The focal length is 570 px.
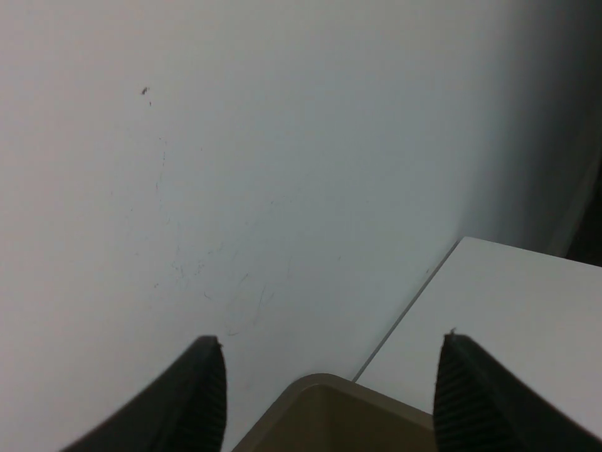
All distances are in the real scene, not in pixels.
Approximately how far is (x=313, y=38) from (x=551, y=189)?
1.184 meters

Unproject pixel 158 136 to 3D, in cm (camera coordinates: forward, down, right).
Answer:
(34.4, -5.4, -8.5)

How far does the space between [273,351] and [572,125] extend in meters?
1.295

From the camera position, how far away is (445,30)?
2.153 feet

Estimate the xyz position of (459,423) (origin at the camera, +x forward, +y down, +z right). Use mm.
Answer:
(100, 35, 28)

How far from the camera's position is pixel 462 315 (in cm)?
72.5

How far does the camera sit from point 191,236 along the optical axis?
1.270 ft

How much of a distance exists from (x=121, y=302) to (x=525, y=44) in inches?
33.22

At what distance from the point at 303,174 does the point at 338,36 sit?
0.119 m

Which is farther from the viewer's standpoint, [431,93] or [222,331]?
[431,93]

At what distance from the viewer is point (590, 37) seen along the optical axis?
1.408 metres

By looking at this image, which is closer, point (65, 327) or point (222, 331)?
point (65, 327)

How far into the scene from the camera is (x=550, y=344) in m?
0.666

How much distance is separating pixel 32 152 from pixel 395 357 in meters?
0.503

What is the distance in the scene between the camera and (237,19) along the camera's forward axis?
0.376 meters

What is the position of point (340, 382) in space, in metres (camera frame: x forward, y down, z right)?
(0.537, 0.149, 0.038)

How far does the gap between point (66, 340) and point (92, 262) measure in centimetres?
4.6

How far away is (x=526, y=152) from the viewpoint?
112.7 centimetres

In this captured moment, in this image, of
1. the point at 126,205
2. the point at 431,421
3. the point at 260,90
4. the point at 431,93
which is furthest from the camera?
the point at 431,93

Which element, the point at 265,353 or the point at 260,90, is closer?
the point at 260,90

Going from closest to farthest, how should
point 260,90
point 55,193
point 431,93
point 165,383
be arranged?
1. point 165,383
2. point 55,193
3. point 260,90
4. point 431,93

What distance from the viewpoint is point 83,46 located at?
0.957 feet

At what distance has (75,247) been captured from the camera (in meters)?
0.314
